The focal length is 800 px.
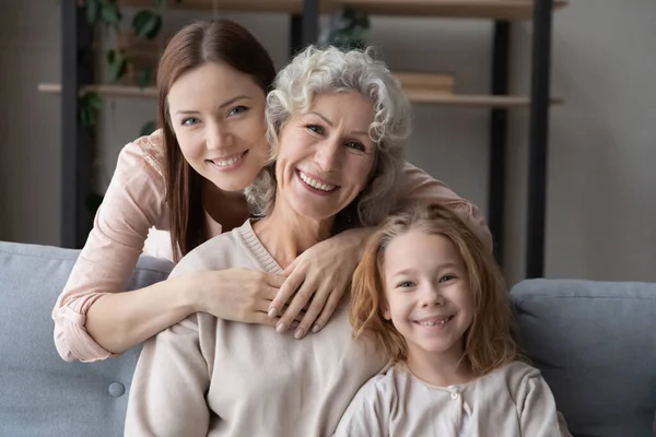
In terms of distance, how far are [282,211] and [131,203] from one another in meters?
0.35

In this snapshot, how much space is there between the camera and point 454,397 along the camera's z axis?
4.44 ft

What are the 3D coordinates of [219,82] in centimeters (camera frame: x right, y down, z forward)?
(-21, -26, 155)

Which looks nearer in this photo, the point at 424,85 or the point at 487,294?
the point at 487,294

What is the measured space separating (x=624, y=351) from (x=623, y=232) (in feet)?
6.73

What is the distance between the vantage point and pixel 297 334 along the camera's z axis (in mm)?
1409

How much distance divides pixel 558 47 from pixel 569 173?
529 millimetres

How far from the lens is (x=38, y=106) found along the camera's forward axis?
3426 millimetres

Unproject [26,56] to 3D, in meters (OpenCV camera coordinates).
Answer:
(-1.28, -0.69, 3.41)

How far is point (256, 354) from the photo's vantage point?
1.40 metres

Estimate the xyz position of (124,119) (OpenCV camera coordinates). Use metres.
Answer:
(-0.87, -0.42, 3.40)

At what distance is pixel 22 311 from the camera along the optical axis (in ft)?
5.24

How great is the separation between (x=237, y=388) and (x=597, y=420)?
67cm

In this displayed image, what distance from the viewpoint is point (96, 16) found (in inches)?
117

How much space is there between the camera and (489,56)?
11.0ft

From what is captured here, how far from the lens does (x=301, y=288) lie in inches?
55.6

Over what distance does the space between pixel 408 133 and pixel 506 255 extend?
2102 mm

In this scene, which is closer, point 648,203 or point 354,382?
point 354,382

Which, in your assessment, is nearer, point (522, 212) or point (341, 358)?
point (341, 358)

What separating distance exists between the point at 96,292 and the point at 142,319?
156 millimetres

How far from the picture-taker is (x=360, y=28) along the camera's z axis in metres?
3.01
